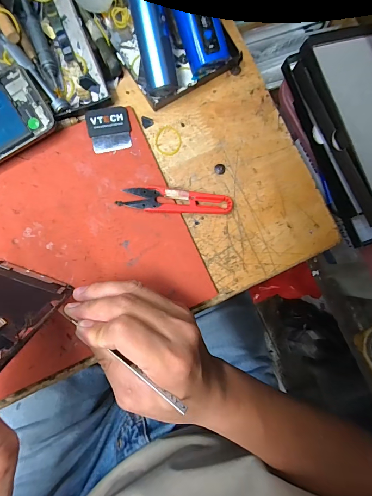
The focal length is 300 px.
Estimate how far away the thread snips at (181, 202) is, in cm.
28.8
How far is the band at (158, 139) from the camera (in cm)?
29.9
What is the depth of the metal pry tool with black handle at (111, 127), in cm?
29.0
